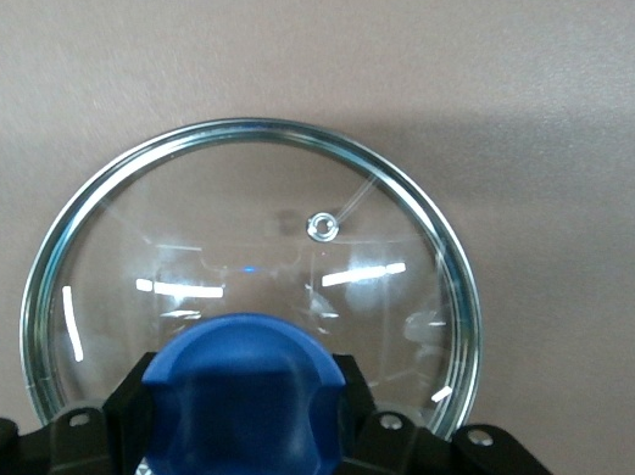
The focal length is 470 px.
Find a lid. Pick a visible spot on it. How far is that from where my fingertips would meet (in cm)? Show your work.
Where the fingertips would meet: pixel (248, 394), depth: about 16.4 cm
Lid: pixel (276, 217), depth: about 17.4 cm
Forward = object depth - fingertip depth = 17.4 - 16.4 = 1.0 cm
Right of the fingertips: about 1.0 cm
Down from the fingertips: about -6.2 cm
Distance = sqrt(forward^2 + right^2 + down^2) = sqrt(1.0^2 + 1.0^2 + (-6.2)^2) = 6.4 cm
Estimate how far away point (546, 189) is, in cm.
17.6
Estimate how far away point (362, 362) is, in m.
0.184
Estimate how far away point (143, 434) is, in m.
0.133
